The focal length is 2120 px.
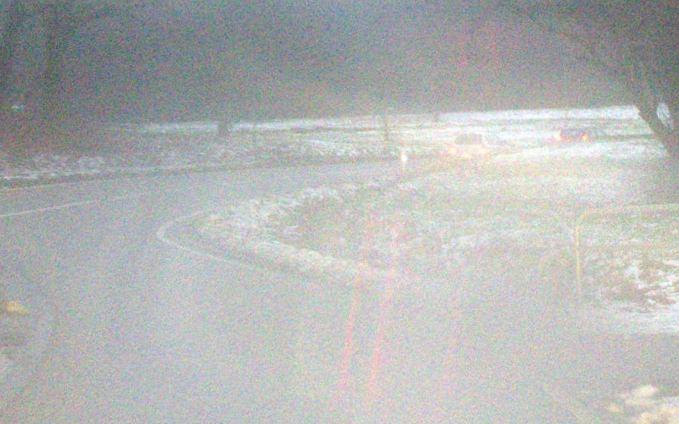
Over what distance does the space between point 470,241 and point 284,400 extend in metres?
17.6

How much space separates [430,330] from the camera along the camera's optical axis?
59.0ft

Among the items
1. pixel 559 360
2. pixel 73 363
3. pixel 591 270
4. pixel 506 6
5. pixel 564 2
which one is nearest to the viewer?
pixel 73 363

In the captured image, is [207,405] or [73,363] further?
[73,363]

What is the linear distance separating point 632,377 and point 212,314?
5769 millimetres

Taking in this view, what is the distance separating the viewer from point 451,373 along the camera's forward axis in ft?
48.2

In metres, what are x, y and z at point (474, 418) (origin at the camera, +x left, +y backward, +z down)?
(-0.81, -12.74, 1.22)

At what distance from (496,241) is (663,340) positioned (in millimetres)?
11913

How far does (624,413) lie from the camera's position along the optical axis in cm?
1268

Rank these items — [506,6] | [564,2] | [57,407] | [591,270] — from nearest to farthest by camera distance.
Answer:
[57,407] → [591,270] → [506,6] → [564,2]

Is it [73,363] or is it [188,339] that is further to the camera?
[188,339]

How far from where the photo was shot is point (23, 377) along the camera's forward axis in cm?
1362

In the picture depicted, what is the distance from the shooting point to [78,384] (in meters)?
13.3

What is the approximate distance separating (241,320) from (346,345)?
296 cm

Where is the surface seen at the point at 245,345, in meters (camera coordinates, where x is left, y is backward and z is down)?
(0.71, -16.18, 1.01)

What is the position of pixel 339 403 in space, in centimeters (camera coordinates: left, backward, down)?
(0, -1304, 117)

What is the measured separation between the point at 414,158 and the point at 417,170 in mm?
388

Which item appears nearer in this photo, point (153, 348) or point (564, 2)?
point (153, 348)

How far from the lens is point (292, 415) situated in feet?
40.1

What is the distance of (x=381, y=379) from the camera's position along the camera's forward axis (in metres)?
14.4

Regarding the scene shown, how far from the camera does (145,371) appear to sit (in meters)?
14.3

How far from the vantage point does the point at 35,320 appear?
1800 cm

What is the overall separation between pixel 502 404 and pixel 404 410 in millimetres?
600
